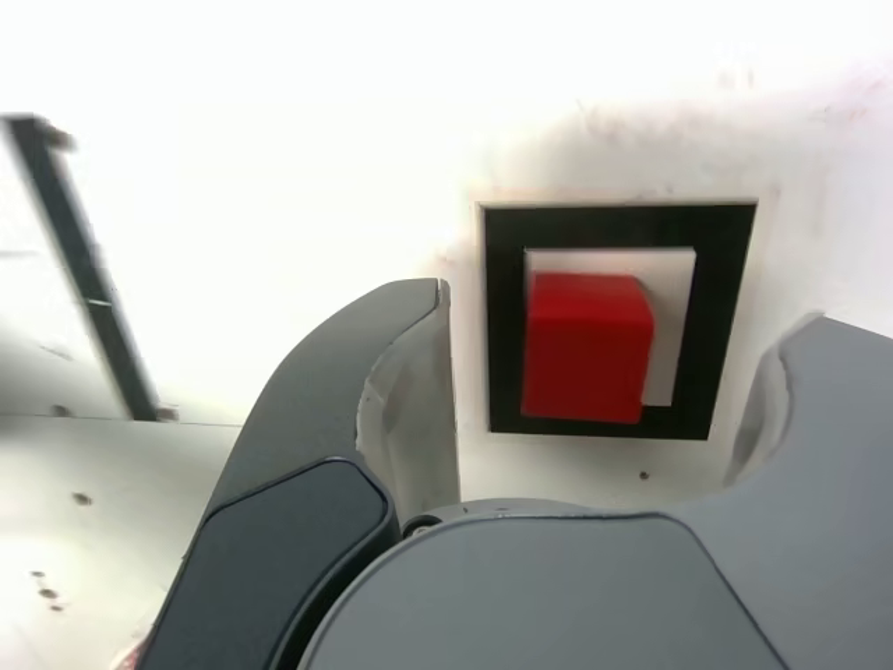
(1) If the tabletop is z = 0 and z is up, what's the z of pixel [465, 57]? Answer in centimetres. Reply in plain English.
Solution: It's 0.0 cm up.
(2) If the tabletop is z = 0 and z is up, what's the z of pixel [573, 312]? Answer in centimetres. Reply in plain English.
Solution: Its height is 3.3 cm.
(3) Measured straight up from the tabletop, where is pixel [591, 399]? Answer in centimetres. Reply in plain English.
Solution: It's 3.8 cm up.
